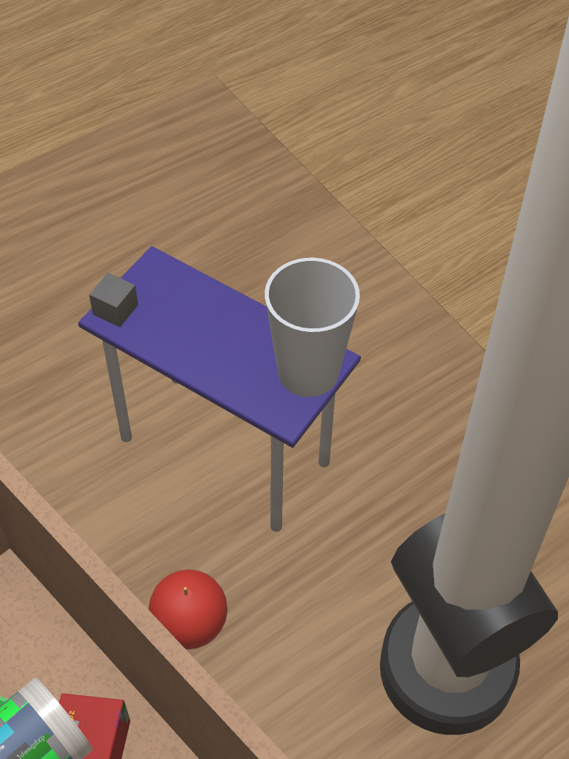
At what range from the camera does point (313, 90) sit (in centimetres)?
258.2

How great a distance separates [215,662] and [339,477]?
0.20 metres

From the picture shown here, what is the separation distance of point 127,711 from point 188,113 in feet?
2.26

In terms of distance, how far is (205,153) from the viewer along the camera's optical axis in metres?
1.31

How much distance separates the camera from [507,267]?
21.99 inches

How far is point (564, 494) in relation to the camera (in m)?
1.07

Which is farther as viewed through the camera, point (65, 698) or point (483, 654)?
point (65, 698)

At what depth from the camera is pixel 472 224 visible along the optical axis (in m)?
2.36

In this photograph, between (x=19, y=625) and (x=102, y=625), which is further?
(x=19, y=625)

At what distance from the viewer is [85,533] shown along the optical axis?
1.04 m

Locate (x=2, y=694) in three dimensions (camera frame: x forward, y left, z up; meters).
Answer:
(0.954, 0.226, -0.253)

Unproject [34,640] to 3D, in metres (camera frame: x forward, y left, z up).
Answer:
(0.981, 0.206, -0.215)

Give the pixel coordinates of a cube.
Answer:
(113,299)

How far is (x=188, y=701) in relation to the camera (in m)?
0.82

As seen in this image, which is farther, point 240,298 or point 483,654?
point 240,298

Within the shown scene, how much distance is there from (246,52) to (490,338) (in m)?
2.17

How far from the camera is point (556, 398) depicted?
0.59 m

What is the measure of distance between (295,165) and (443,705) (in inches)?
24.60
